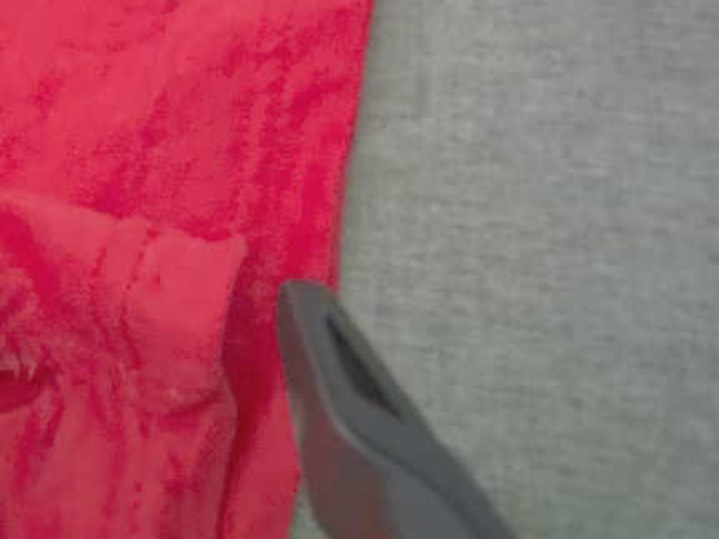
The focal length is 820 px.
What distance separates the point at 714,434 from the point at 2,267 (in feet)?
0.344

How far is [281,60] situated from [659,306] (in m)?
0.071

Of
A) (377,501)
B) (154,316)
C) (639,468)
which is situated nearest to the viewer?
(377,501)

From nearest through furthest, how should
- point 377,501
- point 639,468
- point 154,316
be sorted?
point 377,501 < point 154,316 < point 639,468

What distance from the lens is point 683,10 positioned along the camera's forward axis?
0.168m

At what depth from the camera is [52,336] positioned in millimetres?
114

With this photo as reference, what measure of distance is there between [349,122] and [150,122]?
1.32 inches

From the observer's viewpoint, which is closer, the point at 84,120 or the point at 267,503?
the point at 267,503

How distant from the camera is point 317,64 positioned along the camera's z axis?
147mm

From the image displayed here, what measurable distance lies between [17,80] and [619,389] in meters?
0.111

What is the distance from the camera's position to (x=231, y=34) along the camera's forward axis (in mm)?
149

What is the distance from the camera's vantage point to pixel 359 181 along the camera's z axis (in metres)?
0.143

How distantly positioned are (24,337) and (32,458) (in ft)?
0.058

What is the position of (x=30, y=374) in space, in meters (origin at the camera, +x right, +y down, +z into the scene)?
(-0.047, 0.016, 0.114)

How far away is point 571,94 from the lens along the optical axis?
0.156 meters

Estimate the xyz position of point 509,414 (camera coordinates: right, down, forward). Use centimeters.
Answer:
(2.1, 2.1, 13.1)

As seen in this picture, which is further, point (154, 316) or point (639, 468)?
point (639, 468)

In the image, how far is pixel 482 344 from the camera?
0.441 feet

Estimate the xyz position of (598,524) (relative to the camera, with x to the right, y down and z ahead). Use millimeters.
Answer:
(31, 35, 127)

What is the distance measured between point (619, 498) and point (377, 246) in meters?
0.049

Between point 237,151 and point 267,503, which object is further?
point 237,151

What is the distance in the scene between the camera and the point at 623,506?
0.128m

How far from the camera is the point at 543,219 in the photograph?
14.5cm
